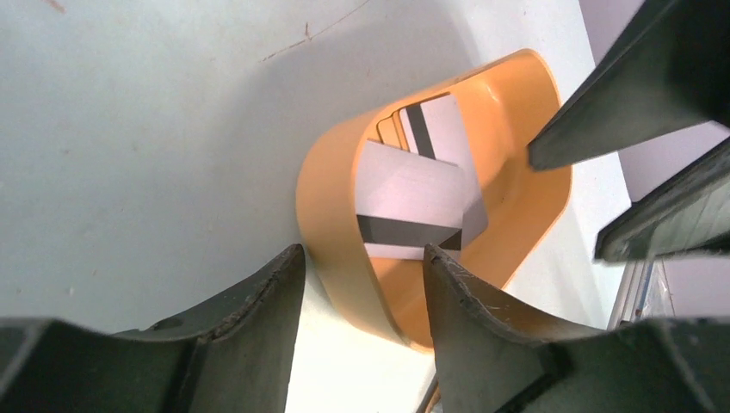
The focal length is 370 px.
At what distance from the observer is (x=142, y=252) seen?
11.5 cm

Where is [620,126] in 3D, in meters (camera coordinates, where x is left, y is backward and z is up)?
(-0.103, -0.150, 0.033)

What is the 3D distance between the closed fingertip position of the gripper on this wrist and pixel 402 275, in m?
0.04

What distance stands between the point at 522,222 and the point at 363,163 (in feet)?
0.40

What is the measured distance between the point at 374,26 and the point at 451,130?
71mm

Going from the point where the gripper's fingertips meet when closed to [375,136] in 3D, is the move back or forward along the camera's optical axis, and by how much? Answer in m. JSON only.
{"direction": "forward", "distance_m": 0.029}

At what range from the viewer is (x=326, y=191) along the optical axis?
0.437 ft

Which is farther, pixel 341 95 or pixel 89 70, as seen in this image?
pixel 341 95

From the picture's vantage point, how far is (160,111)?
12.0 cm

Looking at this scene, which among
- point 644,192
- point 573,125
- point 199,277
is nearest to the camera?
point 199,277

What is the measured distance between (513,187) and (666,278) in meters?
0.52

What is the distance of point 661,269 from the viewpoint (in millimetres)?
566

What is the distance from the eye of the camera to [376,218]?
172 millimetres

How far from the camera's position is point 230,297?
0.298ft

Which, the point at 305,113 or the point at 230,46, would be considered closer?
the point at 230,46

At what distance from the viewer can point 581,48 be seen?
1.269ft

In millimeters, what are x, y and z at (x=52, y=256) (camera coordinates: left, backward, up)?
(87, -101, -14)

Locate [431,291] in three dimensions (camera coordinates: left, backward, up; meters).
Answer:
(-0.021, -0.118, -0.027)

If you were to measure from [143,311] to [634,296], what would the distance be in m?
0.56

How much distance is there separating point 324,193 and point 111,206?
0.217 feet

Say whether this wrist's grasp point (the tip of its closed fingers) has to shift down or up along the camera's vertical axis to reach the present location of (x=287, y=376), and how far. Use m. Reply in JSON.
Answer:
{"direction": "down", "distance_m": 0.032}

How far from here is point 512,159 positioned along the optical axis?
260mm

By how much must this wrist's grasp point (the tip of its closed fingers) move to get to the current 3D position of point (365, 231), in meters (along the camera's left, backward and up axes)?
(-0.001, -0.018, 0.007)

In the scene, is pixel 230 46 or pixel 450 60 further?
pixel 450 60

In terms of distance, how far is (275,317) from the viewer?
0.313ft

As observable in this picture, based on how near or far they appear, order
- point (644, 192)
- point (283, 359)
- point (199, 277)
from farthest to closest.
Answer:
point (644, 192), point (199, 277), point (283, 359)

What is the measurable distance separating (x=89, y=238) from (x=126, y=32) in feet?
0.21
